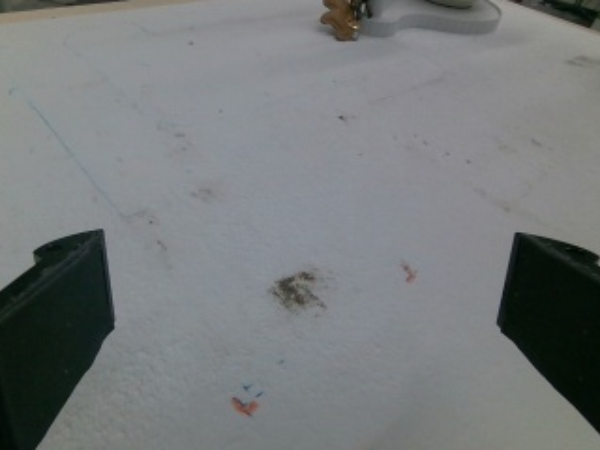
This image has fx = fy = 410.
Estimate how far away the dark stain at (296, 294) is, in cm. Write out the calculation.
Actual span ≈ 1.6 cm
Edges: (291, 276), (301, 311)
Span in pixels = √((301 - 291)² + (311 - 276)²) = 36 px
Depth = focal length × actual span / span in pixels = 410 × 1.6 / 36 = 18.2 cm
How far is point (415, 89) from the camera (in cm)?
33.8
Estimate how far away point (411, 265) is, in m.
0.195
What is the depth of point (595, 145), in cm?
30.8
